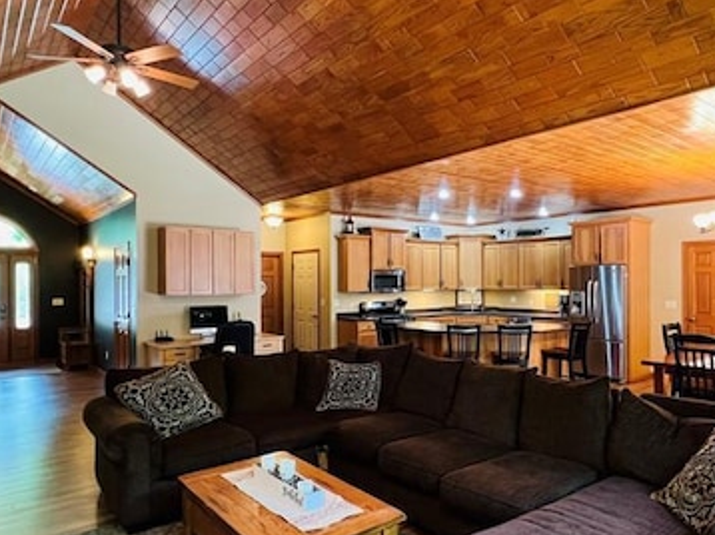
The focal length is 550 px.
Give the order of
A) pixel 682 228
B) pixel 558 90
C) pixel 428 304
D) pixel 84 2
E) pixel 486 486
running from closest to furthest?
pixel 486 486
pixel 558 90
pixel 84 2
pixel 682 228
pixel 428 304

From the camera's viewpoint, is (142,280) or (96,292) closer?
(142,280)

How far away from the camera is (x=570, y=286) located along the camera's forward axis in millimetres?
8059

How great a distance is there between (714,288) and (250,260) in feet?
21.1

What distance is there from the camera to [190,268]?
739 centimetres

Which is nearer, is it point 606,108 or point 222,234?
point 606,108

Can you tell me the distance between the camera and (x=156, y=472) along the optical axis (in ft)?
11.5

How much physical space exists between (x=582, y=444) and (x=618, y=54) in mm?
2376

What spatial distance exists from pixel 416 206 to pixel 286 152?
2532 mm

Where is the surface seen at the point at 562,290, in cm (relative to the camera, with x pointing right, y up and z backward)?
(354, -40, -904)

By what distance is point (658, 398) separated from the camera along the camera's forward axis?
2898mm

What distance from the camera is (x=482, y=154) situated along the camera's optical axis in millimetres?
5123

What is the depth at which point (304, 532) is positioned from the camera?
7.72 feet

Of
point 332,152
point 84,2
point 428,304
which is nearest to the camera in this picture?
point 84,2

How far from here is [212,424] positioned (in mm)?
4056

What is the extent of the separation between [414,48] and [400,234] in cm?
558

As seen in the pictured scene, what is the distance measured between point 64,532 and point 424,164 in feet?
13.5

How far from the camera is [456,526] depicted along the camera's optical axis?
2.87 meters

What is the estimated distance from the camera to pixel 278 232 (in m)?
10.5

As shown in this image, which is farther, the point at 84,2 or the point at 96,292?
the point at 96,292

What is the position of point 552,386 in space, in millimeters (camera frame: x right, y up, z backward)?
(1218, -738, -3256)

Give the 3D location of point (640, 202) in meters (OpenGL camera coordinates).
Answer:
(4.11, 0.93, -7.52)

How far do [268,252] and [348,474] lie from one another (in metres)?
6.99
